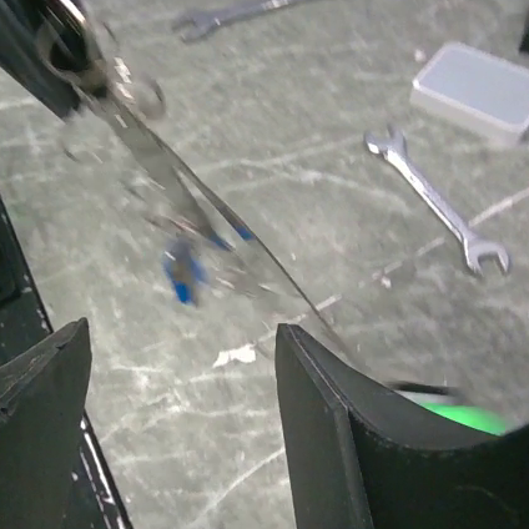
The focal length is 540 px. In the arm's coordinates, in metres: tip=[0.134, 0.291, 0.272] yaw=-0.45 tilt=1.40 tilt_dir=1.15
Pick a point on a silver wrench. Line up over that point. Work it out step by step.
Silver wrench: at (388, 149)
Going straight down, the gripper lands at: (258, 482)
Error right in the picture ≈ 0.130 m
Error up in the picture ≈ 0.280 m
Picture right, in the arm's axes = (cos(yaw), sin(yaw)) = (cos(-0.45), sin(-0.45)) = (0.900, -0.435)
Picture up, in the arm's axes = (-sin(yaw), cos(yaw)) = (0.435, 0.900)
Move = error right × picture right + error up × picture up = 0.130 × (0.900, -0.435) + 0.280 × (0.435, 0.900) = (0.239, 0.195) m
New position = tip + move = (0.134, 0.291) + (0.239, 0.195) = (0.373, 0.486) m
Distance to move = √(0.239² + 0.195²) = 0.308 m
Lined up to begin with (within 0.02 m)? 0.308 ≥ 0.02, so no
